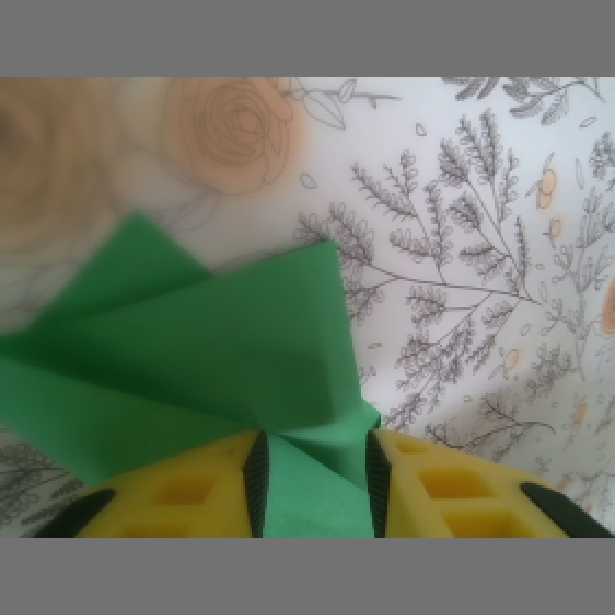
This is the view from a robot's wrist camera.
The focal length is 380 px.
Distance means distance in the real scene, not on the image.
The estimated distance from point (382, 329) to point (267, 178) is 2.2 in.
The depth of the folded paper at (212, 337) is 3.3 in.
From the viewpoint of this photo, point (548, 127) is 5.1 in away.
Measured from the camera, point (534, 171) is 5.1 in away.
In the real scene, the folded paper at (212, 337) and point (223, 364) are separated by 0.3 in, point to point.
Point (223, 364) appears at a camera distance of 3.4 in.
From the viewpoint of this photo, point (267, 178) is 3.2 in away.
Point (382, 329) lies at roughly 4.4 in from the camera.
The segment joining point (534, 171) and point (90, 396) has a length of 5.9 in.
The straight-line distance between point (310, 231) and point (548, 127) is 4.0 in.
